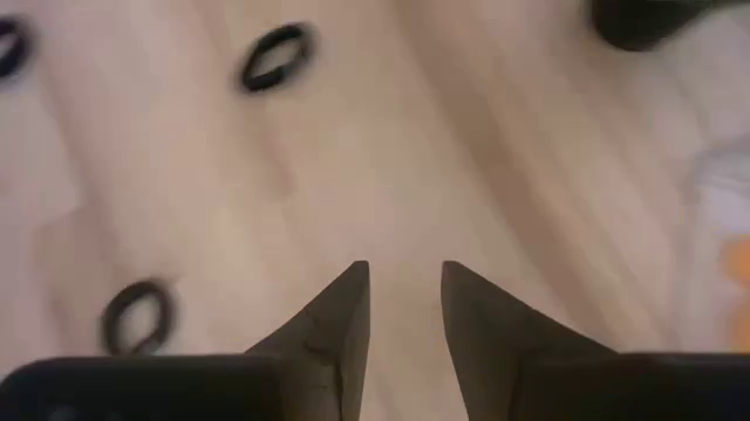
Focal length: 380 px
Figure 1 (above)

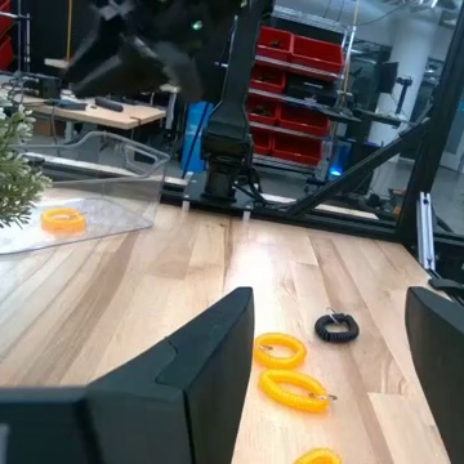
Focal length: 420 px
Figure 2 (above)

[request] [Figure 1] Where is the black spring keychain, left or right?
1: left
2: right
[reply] 1: left
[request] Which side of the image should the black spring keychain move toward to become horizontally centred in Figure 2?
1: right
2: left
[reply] 2: left
